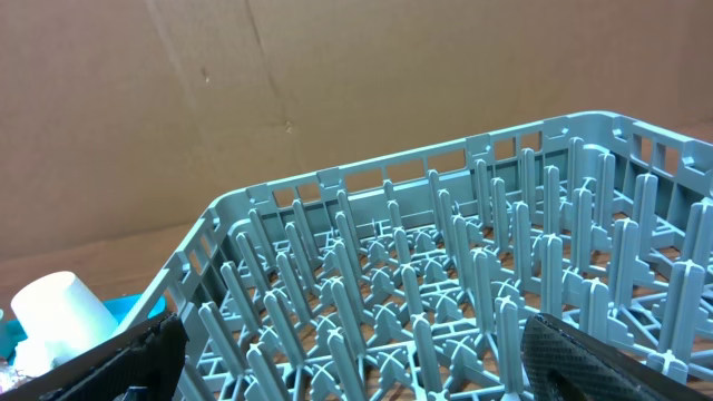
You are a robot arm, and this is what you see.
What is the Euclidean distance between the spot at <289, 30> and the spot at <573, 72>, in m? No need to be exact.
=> around 0.43 m
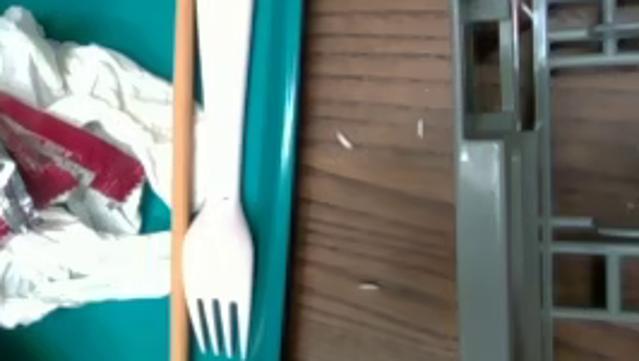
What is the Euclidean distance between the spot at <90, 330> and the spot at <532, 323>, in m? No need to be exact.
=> around 0.17 m
